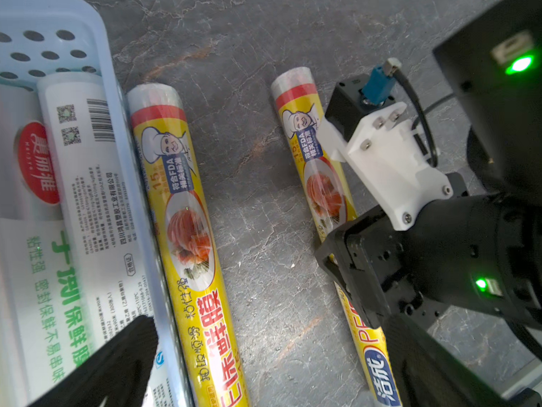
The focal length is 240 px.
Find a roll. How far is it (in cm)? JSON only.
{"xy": [158, 116], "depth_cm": 17.5}
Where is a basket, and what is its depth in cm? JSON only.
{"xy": [0, 37], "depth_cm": 12.9}
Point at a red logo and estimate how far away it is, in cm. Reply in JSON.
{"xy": [32, 146], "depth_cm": 15.2}
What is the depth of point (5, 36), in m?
0.129
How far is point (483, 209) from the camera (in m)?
0.115
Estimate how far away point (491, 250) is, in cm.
10.7
